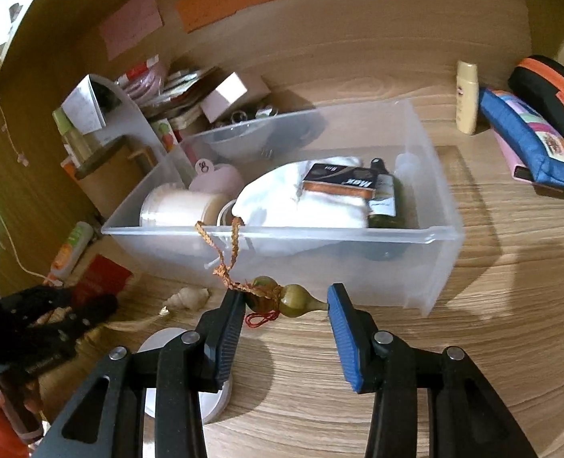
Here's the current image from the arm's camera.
Which has the larger distance to the camera, pixel [372, 319] or pixel [163, 263]?
=> Pixel [163, 263]
Tell me the distance between the camera and pixel [217, 362].
=> 6.8 cm
Of pixel [103, 213] and pixel [317, 265], which one is farther from the camera?
=> Pixel [103, 213]
Between pixel [119, 313] and pixel [194, 86], which is nearer the lens?
=> Pixel [119, 313]
